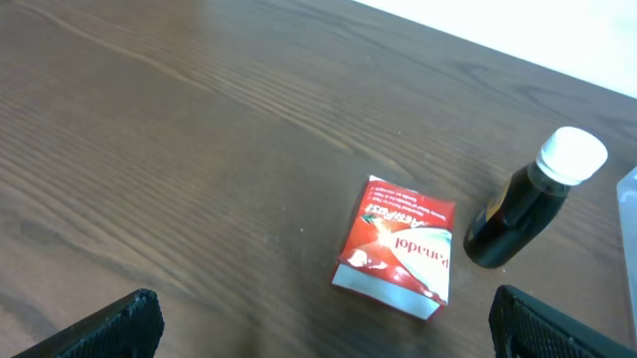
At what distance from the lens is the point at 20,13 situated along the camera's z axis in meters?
0.404

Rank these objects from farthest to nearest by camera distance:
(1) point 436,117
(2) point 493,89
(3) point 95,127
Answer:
(2) point 493,89, (1) point 436,117, (3) point 95,127

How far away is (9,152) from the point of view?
0.271 m

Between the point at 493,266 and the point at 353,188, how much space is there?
12.5 centimetres

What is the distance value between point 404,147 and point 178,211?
0.217 metres

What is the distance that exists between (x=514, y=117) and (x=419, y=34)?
0.201m

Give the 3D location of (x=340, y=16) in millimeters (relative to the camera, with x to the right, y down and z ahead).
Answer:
(33, -247, 531)

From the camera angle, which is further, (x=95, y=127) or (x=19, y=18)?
(x=19, y=18)

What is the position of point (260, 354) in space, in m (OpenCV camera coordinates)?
(-0.034, 0.103, 0.202)

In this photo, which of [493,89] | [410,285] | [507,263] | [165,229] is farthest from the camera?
[493,89]

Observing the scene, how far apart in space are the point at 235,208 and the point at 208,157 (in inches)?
2.39

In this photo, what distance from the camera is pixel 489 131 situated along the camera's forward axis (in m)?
0.389

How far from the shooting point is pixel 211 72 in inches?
15.12

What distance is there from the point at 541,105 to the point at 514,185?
284mm

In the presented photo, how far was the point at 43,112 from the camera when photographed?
12.03 inches

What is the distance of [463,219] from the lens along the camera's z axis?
0.296 metres

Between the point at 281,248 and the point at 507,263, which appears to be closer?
the point at 281,248

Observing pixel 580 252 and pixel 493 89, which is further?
pixel 493 89

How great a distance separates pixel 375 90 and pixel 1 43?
403 millimetres

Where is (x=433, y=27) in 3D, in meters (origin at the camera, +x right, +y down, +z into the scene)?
(0.185, -0.244, 0.559)

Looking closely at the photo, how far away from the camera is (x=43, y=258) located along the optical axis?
220 millimetres

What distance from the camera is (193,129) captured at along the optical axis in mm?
320

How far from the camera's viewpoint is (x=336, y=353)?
20.9 cm
